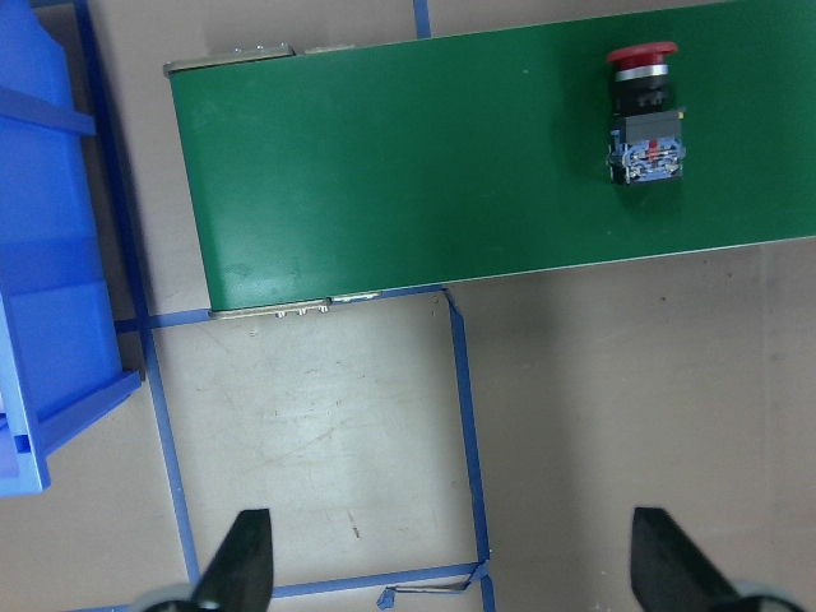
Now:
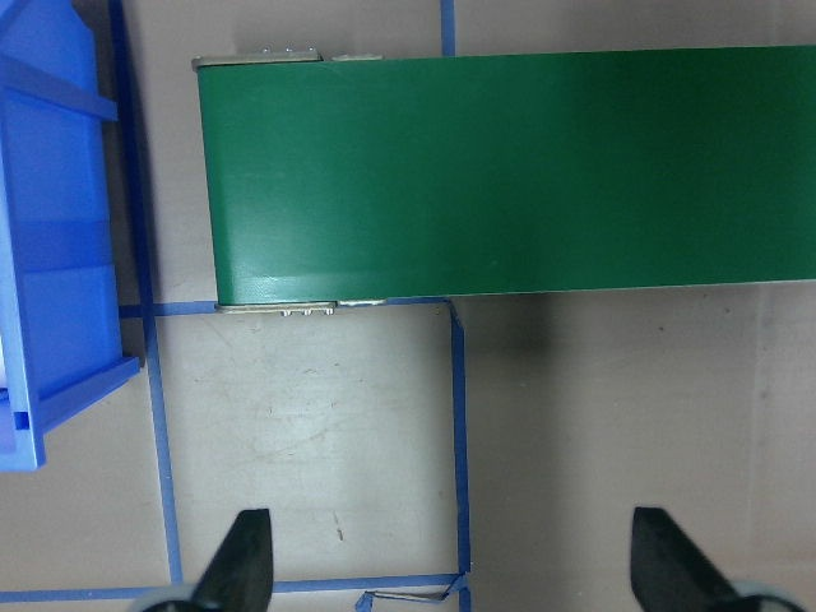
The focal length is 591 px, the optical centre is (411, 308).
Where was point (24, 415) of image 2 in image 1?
[25, 437]
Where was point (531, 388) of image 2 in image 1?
[536, 370]
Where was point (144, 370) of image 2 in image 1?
[146, 383]
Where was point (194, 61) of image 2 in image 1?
[165, 67]
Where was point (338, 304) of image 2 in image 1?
[332, 300]
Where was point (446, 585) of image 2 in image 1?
[467, 575]
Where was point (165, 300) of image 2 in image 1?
[160, 311]
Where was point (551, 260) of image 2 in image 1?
[544, 239]
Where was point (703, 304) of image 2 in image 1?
[704, 270]
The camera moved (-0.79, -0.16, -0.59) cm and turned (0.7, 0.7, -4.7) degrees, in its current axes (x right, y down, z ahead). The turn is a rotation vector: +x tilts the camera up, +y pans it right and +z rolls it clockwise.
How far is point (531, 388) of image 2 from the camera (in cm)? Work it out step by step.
In image 1: (536, 370)
Lens distortion: small
With the camera's turn undone = (536, 370) rotated by (-0.7, -0.7, 4.7) degrees = (523, 387)
Disparity in x = 523 − 531 = -8 px, too small to triangulate
Estimated depth ≈ 47.3 cm
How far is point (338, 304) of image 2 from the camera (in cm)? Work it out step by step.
In image 1: (332, 300)
Lens distortion: small
With the camera's turn undone = (332, 300) rotated by (-0.7, -0.7, 4.7) degrees = (325, 300)
Disparity in x = 325 − 338 = -13 px
Pixels from centre = 325 − 411 = -86 px
Depth = (focal length × move right − pixels from centre × move ahead) ÷ disparity = (591 × (-0.79) − (-86) × (-0.59)) ÷ (-13) = (-466.89 − 50.74) ÷ (-13) = -517.63 ÷ (-13) = 39.8 cm
